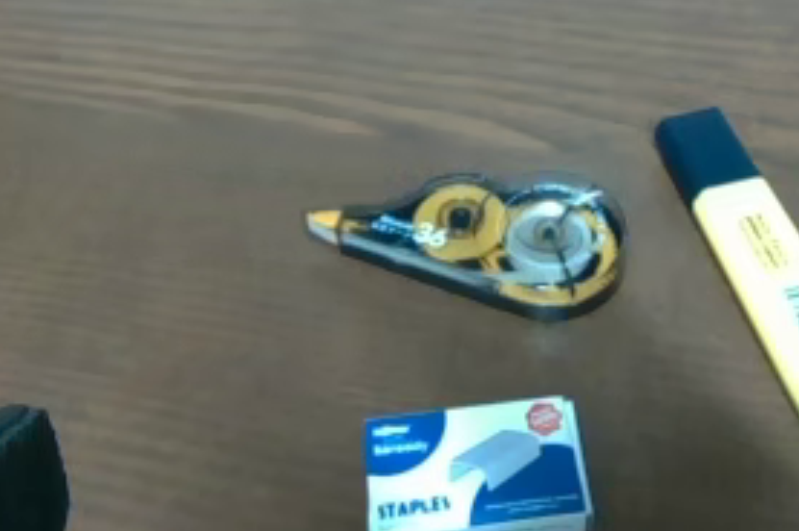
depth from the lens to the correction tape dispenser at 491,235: 28.1 cm
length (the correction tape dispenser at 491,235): 9.5 cm
